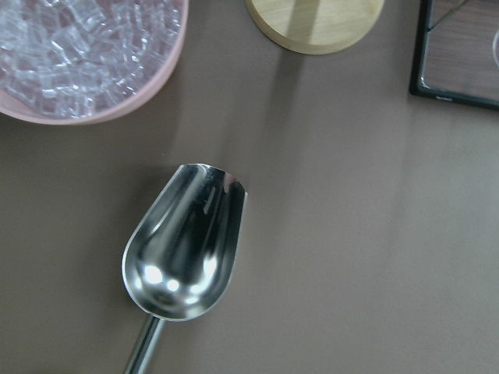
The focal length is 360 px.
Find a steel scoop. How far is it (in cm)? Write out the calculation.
Pixel: (179, 255)
Opposite edges: (123, 260), (228, 281)
Span in pixels = √((228 - 123)² + (281 - 260)²) = 107 px
Physical span ≈ 9.7 cm
Distance from the camera = focal length · physical span / span in pixels = 360 · 9.7 / 107 = 32.6 cm
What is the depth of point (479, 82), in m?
0.38
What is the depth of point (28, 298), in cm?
35.7
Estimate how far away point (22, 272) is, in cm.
35.8
